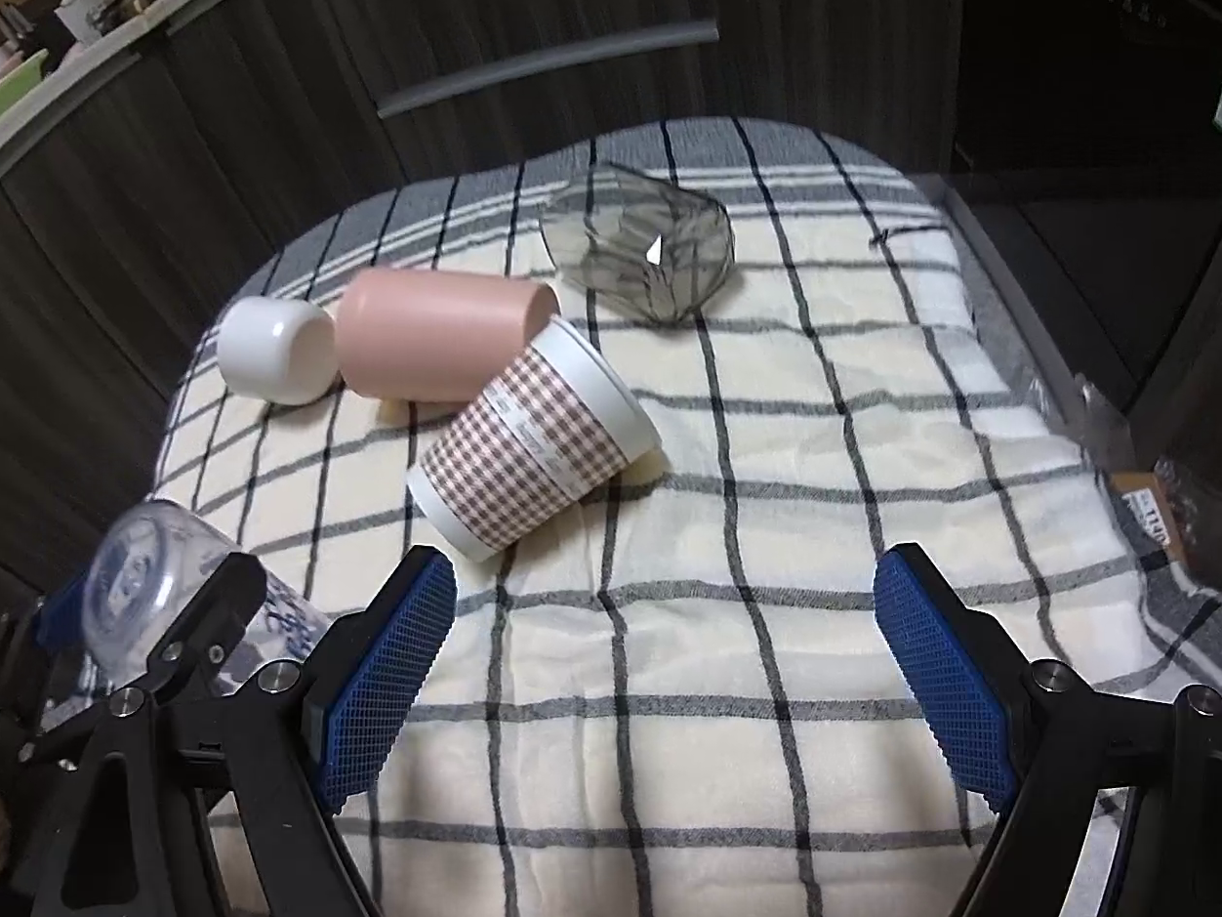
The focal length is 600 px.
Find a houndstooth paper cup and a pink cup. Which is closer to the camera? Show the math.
Houndstooth paper cup: at (554, 426), depth ≈ 22.4 cm
Pink cup: at (413, 333), depth ≈ 27.1 cm
Depths: 22.4 < 27.1
Answer: houndstooth paper cup
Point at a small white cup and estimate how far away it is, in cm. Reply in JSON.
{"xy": [272, 347], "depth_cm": 29.6}
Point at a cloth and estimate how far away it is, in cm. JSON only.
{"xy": [668, 757], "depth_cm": 18.9}
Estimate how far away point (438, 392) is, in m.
0.285
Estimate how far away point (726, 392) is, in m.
0.290
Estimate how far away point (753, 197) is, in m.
0.387
